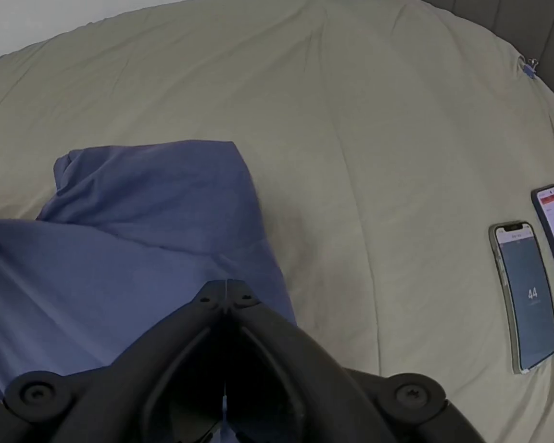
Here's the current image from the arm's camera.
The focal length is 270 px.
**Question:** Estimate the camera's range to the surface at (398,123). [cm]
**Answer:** 28.4

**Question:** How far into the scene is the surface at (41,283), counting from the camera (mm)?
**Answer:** 176

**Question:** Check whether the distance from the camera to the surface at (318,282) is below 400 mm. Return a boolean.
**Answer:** True

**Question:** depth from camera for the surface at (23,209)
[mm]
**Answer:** 211

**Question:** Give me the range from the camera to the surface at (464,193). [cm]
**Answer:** 23.9

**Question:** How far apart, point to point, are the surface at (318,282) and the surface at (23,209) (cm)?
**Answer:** 30.6

